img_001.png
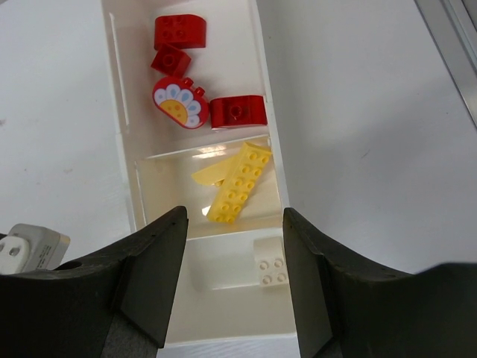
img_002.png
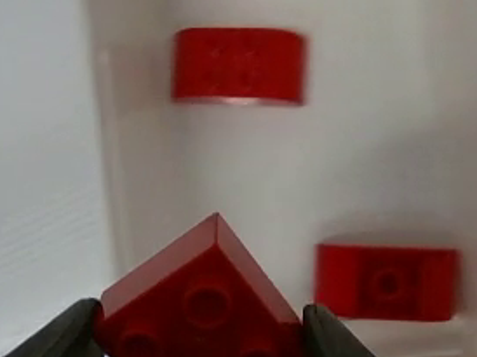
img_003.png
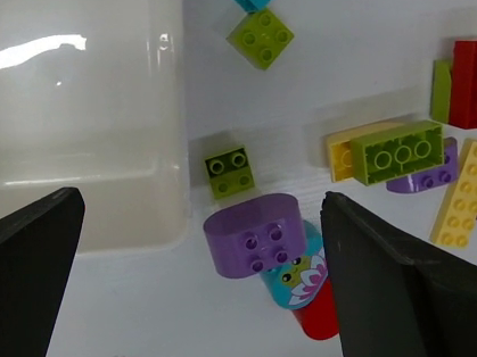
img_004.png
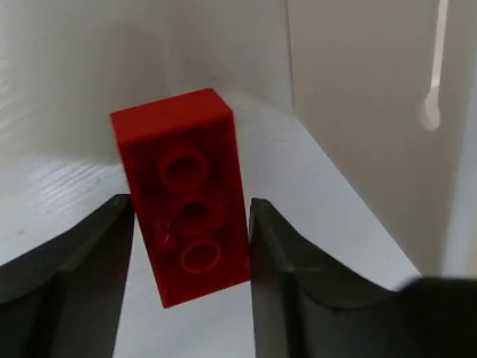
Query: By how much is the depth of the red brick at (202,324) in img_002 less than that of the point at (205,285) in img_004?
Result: 2.1 centimetres
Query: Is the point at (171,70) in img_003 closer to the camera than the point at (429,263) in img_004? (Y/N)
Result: N
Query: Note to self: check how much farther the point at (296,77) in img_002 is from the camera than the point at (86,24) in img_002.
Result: around 6.8 centimetres
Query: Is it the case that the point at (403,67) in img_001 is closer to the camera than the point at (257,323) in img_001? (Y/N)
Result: N
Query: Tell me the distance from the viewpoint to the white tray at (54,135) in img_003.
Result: around 29.7 centimetres
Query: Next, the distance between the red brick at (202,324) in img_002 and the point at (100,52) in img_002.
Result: around 15.2 centimetres
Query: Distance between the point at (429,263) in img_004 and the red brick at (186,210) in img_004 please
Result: around 6.6 centimetres
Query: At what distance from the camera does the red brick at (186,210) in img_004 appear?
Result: around 13.4 centimetres
